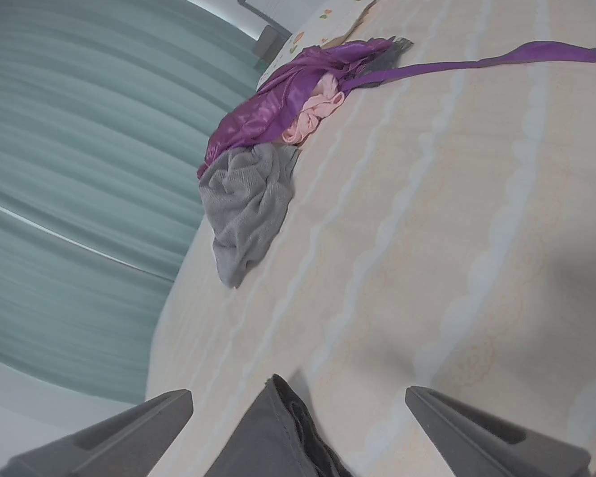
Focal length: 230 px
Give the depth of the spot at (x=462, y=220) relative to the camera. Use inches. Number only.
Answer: 4.9
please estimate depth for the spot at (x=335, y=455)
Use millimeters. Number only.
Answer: 108
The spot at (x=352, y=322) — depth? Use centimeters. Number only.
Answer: 15.4
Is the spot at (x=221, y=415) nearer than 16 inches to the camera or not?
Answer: Yep.
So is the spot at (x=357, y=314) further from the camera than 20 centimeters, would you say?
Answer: Nope.
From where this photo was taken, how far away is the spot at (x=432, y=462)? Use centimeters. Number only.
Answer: 7.0
